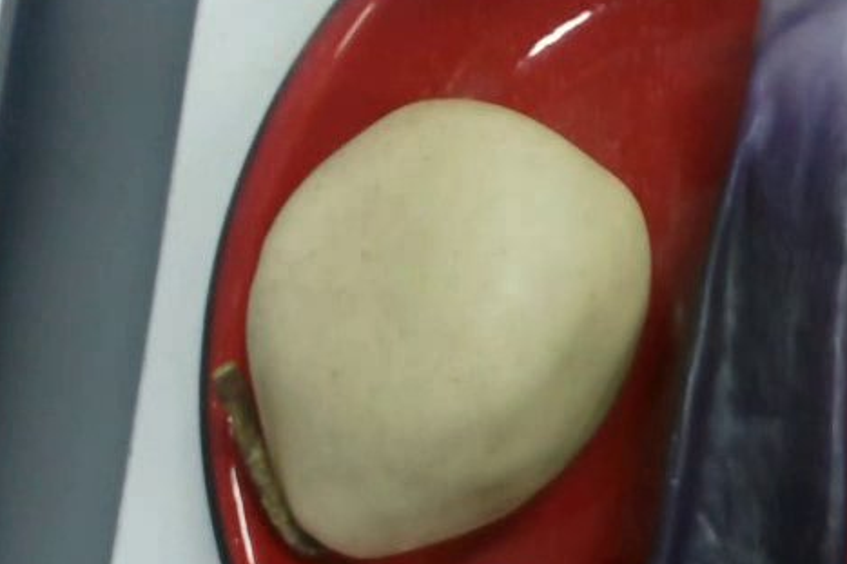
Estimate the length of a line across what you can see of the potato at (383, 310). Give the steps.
Physical size: about 7.6 cm
Endpoints: (263, 243), (595, 430)
Apparent size = sqrt((595 - 263)^2 + (430 - 243)^2) = 381 px
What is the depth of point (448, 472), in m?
0.206
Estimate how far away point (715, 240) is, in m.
0.217
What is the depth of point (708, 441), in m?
0.208
